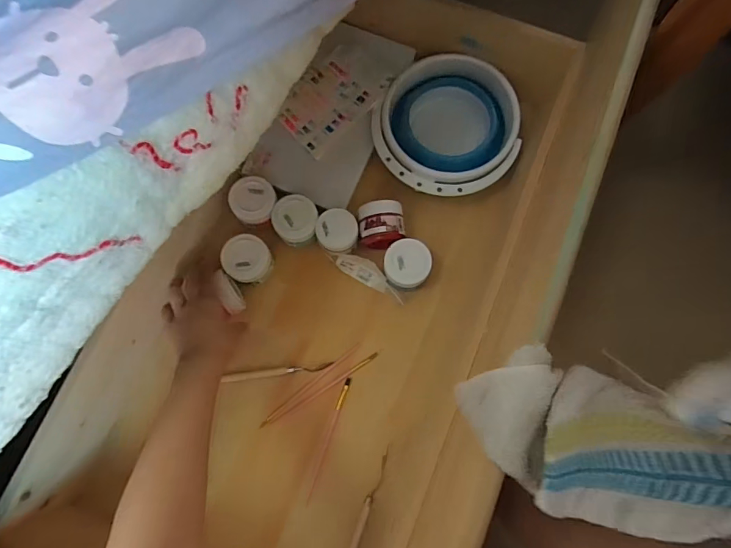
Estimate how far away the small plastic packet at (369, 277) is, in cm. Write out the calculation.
Edge pixels: (327, 253), (398, 292)
True size across the view: about 11.5 cm
Apparent size = sqrt((398 - 327)^2 + (292 - 253)^2) = 81 px
Focal length: about 440 px
Distance from the camera = focal length * true size / apparent size = 440 * 11.5 / 81 = 62.5 cm
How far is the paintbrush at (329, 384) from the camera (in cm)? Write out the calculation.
Edge pixels: (260, 427), (378, 351)
True size across the view: about 19.1 cm
Apparent size = sqrt((378 - 260)^2 + (427 - 351)^2) = 140 px
Distance from the camera = focal length * true size / apparent size = 440 * 19.1 / 140 = 60.0 cm
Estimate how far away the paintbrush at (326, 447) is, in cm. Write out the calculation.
Edge pixels: (349, 377), (306, 499)
True size across the view: about 17.2 cm
Apparent size = sqrt((349 - 306)^2 + (499 - 377)^2) = 129 px
Distance from the camera = focal length * true size / apparent size = 440 * 17.2 / 129 = 58.7 cm
